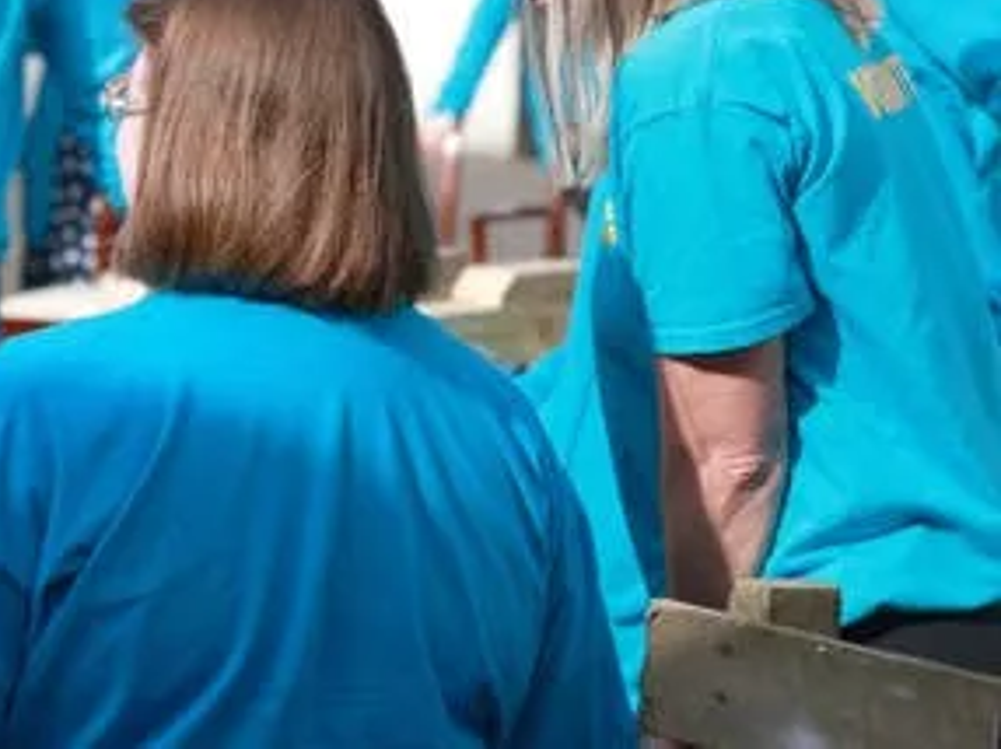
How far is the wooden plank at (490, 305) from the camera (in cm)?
1098.2
